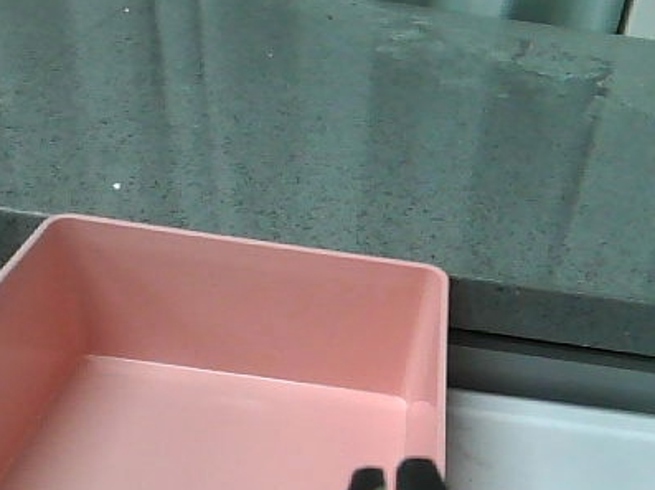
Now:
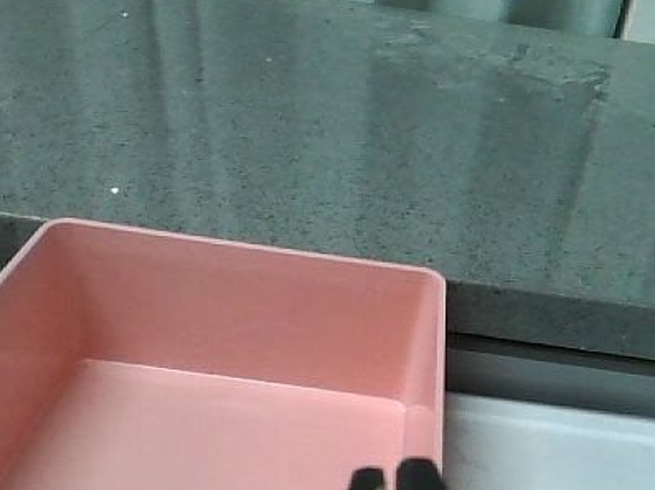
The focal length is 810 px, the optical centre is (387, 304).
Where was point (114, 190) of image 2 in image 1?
[116, 186]
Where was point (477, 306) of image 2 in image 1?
[480, 302]
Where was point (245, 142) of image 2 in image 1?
[247, 138]
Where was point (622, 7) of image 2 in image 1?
[625, 4]
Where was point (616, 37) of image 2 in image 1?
[618, 33]
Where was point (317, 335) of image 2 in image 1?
[319, 331]
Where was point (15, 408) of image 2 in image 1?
[17, 404]
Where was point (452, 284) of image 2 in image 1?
[455, 280]
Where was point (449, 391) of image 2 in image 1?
[452, 388]
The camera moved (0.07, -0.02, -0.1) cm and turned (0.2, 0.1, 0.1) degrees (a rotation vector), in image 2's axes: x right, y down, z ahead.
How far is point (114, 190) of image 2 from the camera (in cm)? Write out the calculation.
In image 1: (116, 186)
Lens distortion: small
Without the rotation = (116, 186) rotated by (-0.2, -0.1, -0.1) degrees = (114, 189)
Disparity in y = 189 − 190 = -1 px, too small to triangulate
Depth ≈ 53.5 cm
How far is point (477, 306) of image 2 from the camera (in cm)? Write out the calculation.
In image 1: (480, 302)
Lens distortion: small
Without the rotation = (480, 302) rotated by (-0.2, -0.1, -0.1) degrees = (479, 305)
Disparity in x = 479 − 477 = 2 px, too small to triangulate
Depth ≈ 50.8 cm
